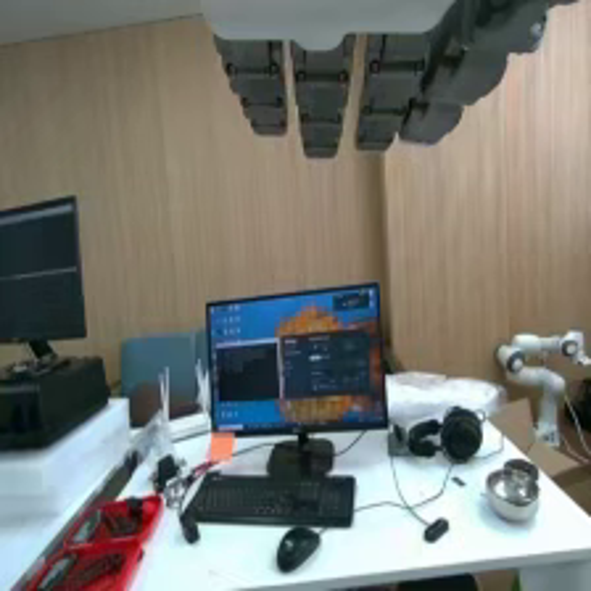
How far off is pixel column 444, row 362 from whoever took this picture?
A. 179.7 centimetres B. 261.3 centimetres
B
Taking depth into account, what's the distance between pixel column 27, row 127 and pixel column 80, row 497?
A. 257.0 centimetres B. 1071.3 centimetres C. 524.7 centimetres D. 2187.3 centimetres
A
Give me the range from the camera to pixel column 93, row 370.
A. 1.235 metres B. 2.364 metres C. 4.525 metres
A
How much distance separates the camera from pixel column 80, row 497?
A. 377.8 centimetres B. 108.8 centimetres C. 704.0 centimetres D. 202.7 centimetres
B
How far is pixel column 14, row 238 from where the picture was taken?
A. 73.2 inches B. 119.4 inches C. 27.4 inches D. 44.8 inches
D
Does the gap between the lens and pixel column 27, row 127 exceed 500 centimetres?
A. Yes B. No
B
